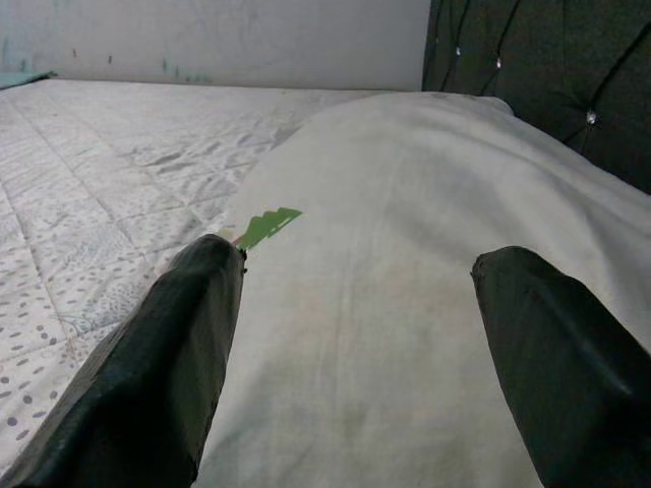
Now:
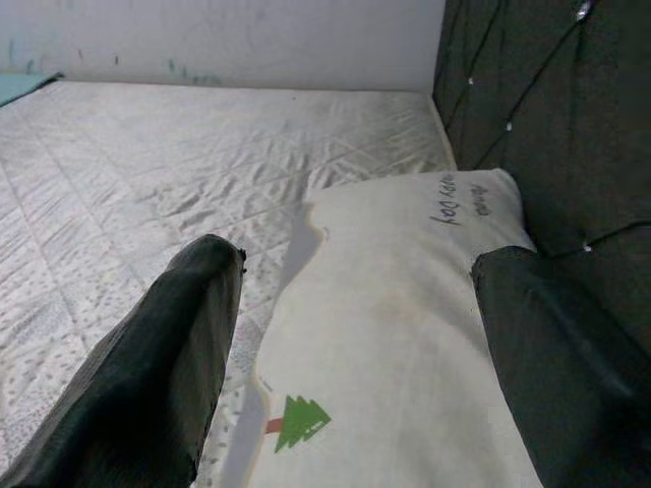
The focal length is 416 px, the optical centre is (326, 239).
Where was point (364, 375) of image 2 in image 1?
[344, 180]
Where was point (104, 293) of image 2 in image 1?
[64, 217]
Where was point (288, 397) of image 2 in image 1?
[254, 219]
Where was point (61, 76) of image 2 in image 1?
[54, 75]
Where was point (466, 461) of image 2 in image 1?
[468, 221]
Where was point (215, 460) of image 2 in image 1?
hidden
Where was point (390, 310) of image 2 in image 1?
[375, 142]
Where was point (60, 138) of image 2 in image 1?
[43, 114]
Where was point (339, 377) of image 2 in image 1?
[314, 181]
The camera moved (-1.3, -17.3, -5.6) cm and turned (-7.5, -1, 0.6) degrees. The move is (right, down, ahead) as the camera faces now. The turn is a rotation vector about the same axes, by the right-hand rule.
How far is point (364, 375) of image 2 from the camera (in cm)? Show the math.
Match in image 1: (344, 180)
Lens distortion: small
Without the rotation = (344, 180) rotated by (7.5, 1, -0.6) degrees = (351, 123)
Disparity in y = 123 − 375 = -252 px
Pixels from centre = 123 − 239 = -116 px
Depth = (focal length × move down − pixels from centre × move ahead) ÷ disparity = (416 × (-17.3) − (-116) × (-5.6)) ÷ (-252) = (-7196.8 − 649.6) ÷ (-252) = -7846.4 ÷ (-252) = 31.1 cm
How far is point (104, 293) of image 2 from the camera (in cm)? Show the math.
Match in image 1: (64, 217)
Lens distortion: small
Without the rotation = (64, 217) rotated by (7.5, 1, -0.6) degrees = (70, 165)
Disparity in y = 165 − 293 = -128 px
Pixels from centre = 165 − 239 = -74 px
Depth = (focal length × move down − pixels from centre × move ahead) ÷ disparity = (416 × (-17.3) − (-74) × (-5.6)) ÷ (-128) = (-7196.8 − 414.4) ÷ (-128) = -7611.2 ÷ (-128) = 59.5 cm
